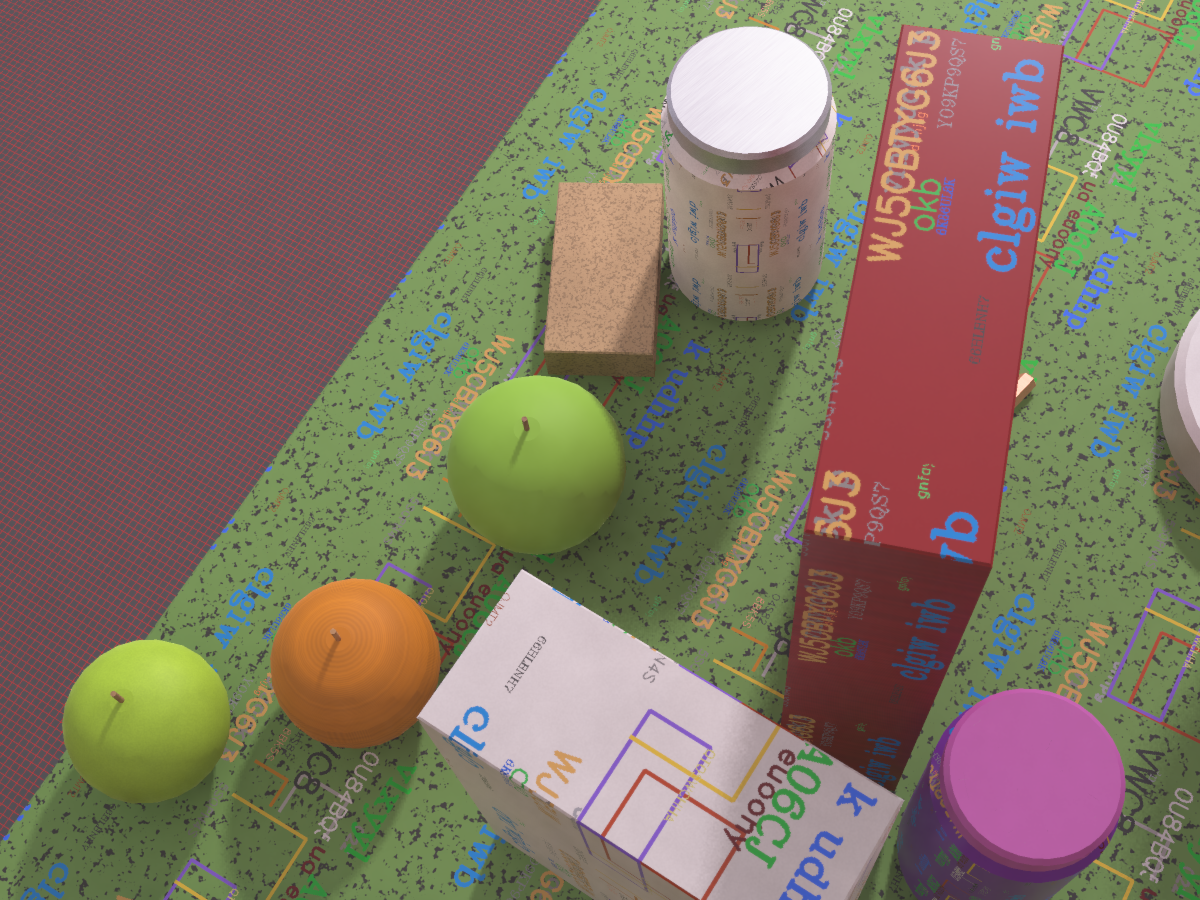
### What's the range from the camera to pixel (393, 244) in cm?
192.5 cm

### Please report the distance between the lens and the box at (605, 280). Report lengths in cm.
78.3 cm

### Distance to the jar at (747, 171) exceeds distance to pixel (807, 760) by how much in cm?
17.6 cm

### What's the range from the camera to pixel (127, 786) in cm?
66.7 cm

### Depth estimate for pixel (1165, 388), please. Report lengths in cm.
74.7 cm

### Tell me if pixel (902, 666) is nearer to the camera than 20 cm.
Nope

### Pixel (120, 117) nearer to the lens than pixel (324, 678)?
Nope

